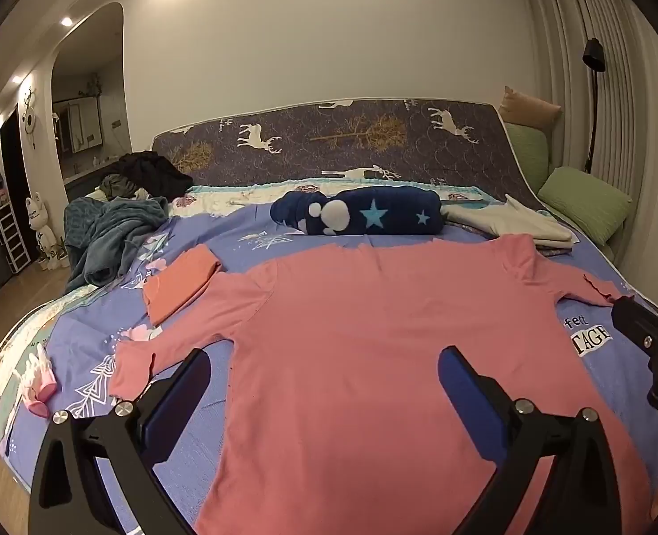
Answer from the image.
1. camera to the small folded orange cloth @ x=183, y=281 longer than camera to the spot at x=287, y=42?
No.
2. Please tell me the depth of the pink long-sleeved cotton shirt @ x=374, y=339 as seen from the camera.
10.9 inches.
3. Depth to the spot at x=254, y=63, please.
45.6 inches.
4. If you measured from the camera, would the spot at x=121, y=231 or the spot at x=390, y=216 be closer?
The spot at x=390, y=216.
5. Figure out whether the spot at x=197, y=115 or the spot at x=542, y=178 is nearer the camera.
The spot at x=542, y=178.
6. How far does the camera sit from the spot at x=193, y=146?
48.2 inches.
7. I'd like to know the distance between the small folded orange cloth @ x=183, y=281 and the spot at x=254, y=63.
51.9 inches.
